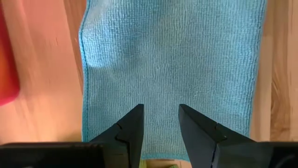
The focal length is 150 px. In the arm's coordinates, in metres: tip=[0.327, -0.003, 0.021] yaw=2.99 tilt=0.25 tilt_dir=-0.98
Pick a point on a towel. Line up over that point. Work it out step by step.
Towel: at (172, 65)
Going straight down, the gripper lands at: (166, 100)
Offset right in the picture ≈ 0.004 m
Offset up in the picture ≈ 0.032 m
Picture right, in the arm's axes = (cos(yaw), sin(yaw)) = (cos(2.99), sin(2.99)) = (-0.989, 0.151)
Picture up, in the arm's axes = (-sin(yaw), cos(yaw)) = (-0.151, -0.989)
Move = offset right × picture right + offset up × picture up = 0.004 × (-0.989, 0.151) + 0.032 × (-0.151, -0.989) = (-0.009, -0.031) m
New position = tip + move = (0.327, -0.003) + (-0.009, -0.031) = (0.318, -0.034) m
Distance to move = √((-0.009)² + (-0.031)²) = 0.032 m
Lined up already (within 0.02 m)? 0.032 ≥ 0.02, so no
